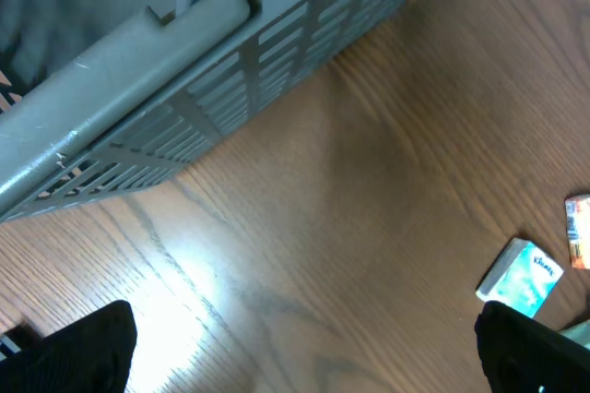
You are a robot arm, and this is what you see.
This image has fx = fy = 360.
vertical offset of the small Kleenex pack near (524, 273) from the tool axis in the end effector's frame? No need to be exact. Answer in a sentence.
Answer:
In the end effector's frame, the vertical correction needed to align with the small Kleenex pack near (524, 273) is 0.15 meters down.
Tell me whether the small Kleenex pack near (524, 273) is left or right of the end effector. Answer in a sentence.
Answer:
Relative to the end effector, the small Kleenex pack near (524, 273) falls on the right.
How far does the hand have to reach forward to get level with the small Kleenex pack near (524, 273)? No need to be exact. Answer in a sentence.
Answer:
Depth-wise, along the approach, the small Kleenex pack near (524, 273) lies in front of the fingers by 0.21 meters.
